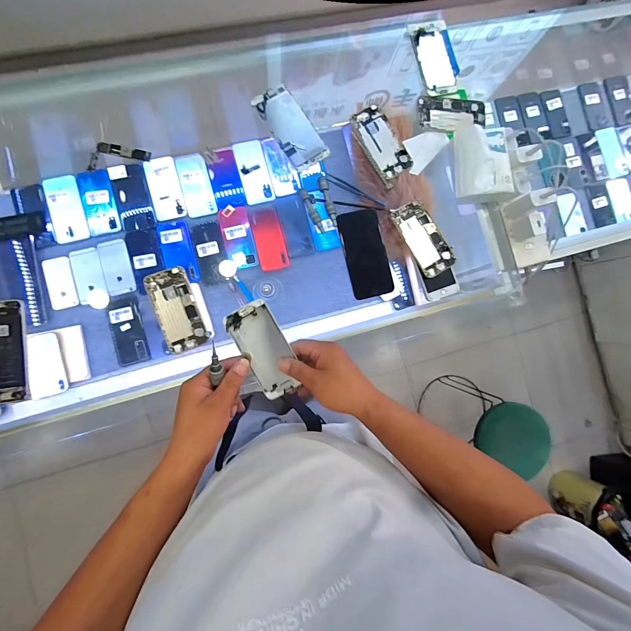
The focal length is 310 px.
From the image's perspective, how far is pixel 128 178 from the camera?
0.759 m

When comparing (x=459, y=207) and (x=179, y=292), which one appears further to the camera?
(x=459, y=207)

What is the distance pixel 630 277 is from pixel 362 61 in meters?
1.714

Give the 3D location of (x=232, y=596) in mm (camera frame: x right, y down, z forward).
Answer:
(-59, 199, 225)

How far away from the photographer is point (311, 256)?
31.75 inches

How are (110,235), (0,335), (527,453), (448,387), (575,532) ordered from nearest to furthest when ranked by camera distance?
(575,532) < (0,335) < (110,235) < (527,453) < (448,387)

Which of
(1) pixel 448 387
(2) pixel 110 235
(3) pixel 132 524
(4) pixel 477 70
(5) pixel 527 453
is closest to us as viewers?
(3) pixel 132 524

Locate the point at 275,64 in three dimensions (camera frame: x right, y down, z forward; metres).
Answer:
(-0.204, -1.286, 1.530)

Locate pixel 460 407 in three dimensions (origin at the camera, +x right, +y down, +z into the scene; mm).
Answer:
(664, 414, 1400)

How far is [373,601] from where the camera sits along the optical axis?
0.200 meters

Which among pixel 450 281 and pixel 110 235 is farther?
pixel 110 235

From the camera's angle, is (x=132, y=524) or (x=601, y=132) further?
(x=601, y=132)

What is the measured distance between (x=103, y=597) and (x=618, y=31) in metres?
1.815

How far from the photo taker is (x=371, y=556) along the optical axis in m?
0.233

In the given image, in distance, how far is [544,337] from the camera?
1.560m

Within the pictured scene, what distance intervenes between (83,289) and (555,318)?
1924 mm

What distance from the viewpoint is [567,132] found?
3.050ft

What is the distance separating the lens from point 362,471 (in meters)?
0.343

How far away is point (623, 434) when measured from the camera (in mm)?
1458

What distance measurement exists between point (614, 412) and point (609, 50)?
152.1cm

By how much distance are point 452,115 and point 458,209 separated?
36.3cm

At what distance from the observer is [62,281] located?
0.735 meters

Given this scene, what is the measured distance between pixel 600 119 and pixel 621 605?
1304mm
